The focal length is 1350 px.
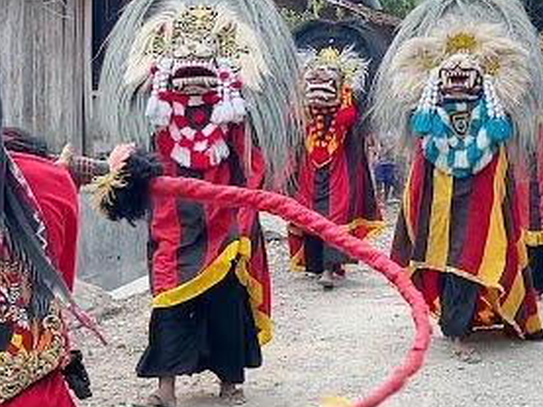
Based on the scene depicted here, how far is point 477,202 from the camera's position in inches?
311

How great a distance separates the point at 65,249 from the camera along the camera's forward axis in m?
2.95

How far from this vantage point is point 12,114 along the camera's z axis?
10.5 m

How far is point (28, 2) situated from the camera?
10817 millimetres

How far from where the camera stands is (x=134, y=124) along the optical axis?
6.67 meters

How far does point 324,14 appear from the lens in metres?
19.9

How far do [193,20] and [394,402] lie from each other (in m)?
2.14

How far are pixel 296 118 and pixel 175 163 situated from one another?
747 mm

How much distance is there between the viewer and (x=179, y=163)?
6622 mm

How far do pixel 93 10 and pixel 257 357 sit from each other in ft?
22.0

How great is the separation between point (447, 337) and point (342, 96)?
3347 mm

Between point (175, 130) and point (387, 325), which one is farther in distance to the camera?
point (387, 325)

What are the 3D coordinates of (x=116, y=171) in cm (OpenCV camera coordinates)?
(-39, -8, 338)

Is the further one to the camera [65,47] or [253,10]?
[65,47]

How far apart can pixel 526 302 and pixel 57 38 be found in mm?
5094

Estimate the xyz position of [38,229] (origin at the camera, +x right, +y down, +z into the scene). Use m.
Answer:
(-0.48, 0.05, 2.76)

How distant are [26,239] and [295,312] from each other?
7094 millimetres

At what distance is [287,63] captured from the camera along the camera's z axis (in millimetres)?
6934

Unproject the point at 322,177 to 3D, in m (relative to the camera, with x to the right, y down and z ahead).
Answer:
(0.41, -0.21, 10.99)

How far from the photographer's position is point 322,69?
10728 mm

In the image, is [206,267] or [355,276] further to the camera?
[355,276]

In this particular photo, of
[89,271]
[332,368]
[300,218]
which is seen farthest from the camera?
[89,271]

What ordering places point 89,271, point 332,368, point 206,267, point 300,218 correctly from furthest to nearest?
point 89,271 > point 332,368 > point 206,267 > point 300,218
